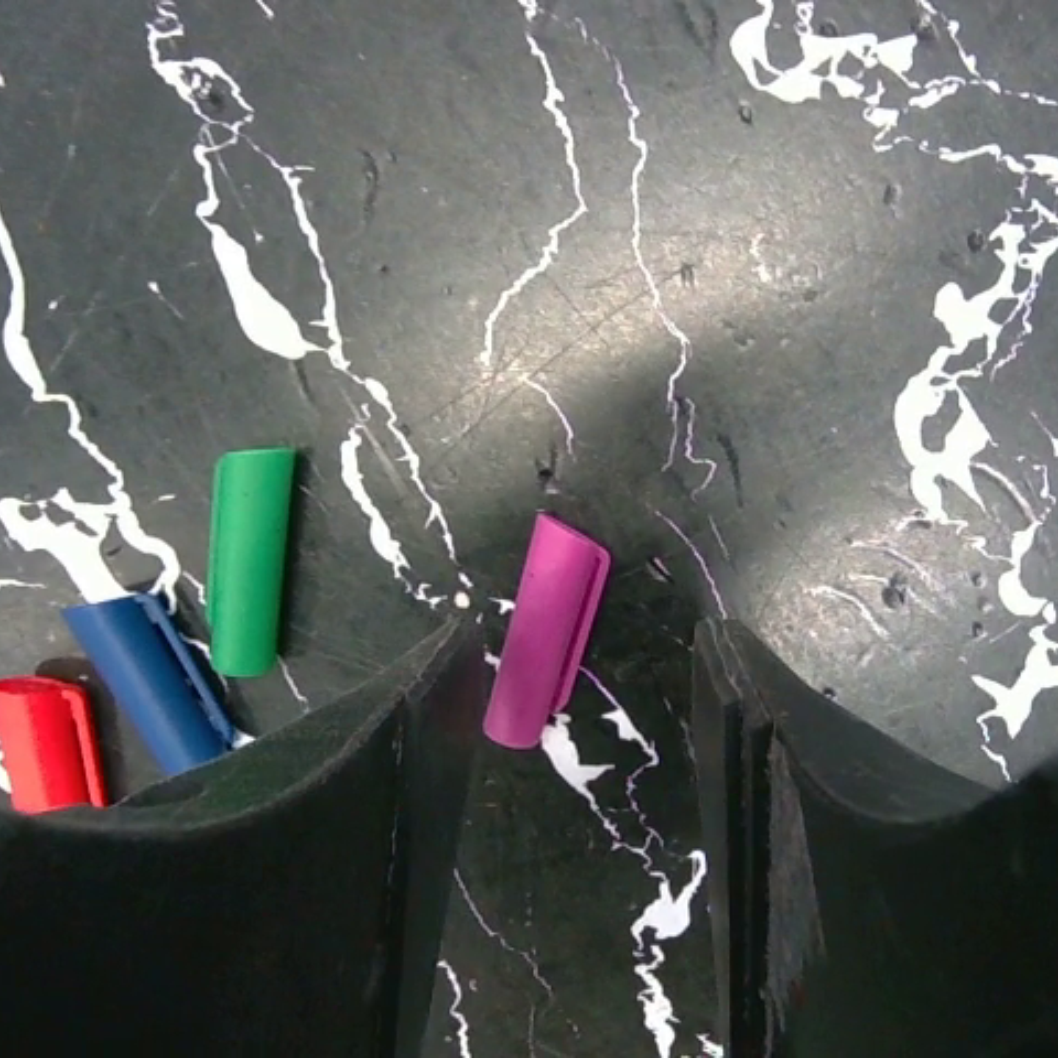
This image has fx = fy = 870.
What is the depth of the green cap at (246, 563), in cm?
15.7
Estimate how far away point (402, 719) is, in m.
0.097
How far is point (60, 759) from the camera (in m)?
0.159
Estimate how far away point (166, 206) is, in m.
0.151
